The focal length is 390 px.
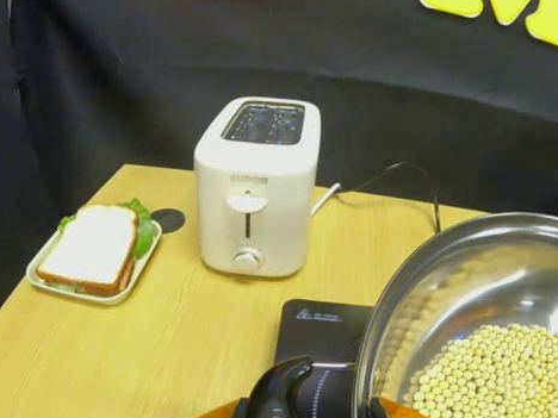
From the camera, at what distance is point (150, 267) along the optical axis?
0.40m

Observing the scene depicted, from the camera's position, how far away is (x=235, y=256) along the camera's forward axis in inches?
14.95

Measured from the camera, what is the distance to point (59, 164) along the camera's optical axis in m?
0.65

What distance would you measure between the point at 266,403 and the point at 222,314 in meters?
0.25

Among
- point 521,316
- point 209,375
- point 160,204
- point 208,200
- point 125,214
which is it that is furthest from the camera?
point 160,204

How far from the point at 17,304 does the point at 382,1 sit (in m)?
0.67

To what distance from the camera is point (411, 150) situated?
632 mm

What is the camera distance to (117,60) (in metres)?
0.55

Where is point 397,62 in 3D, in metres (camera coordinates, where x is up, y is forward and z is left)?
(0.274, 0.555, -0.183)

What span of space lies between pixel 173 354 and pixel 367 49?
54.7 cm

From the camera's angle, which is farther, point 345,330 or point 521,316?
point 345,330

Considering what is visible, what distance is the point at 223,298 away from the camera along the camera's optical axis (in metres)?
0.37

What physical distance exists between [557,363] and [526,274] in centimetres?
7.0

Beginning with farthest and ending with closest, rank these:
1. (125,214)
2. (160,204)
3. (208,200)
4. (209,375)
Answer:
(160,204) → (125,214) → (208,200) → (209,375)

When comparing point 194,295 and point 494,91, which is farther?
point 494,91

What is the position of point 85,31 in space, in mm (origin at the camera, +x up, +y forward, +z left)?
(342, 515, 331)

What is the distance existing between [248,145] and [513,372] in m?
0.30

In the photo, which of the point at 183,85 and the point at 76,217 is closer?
the point at 76,217

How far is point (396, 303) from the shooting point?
15.9cm

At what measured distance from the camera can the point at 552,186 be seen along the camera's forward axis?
632mm

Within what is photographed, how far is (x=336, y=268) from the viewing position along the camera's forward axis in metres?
0.44

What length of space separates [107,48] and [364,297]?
0.58 m

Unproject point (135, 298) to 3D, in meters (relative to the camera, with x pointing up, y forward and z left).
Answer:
(-0.100, 0.360, 0.149)
